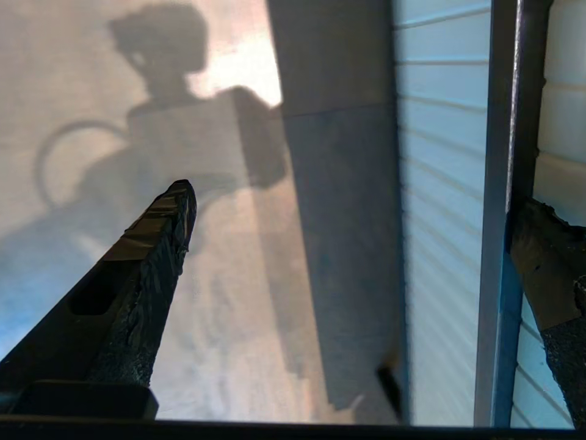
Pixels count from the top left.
depth margin the spot at pixel column 225, row 316 over the spot at pixel column 50, row 146 ... 85 mm.
straight-line distance the spot at pixel column 49, row 271 to the spot at pixel column 165, row 395 ... 196 mm.
the spot at pixel column 49, row 271 range from camera ... 397 mm.
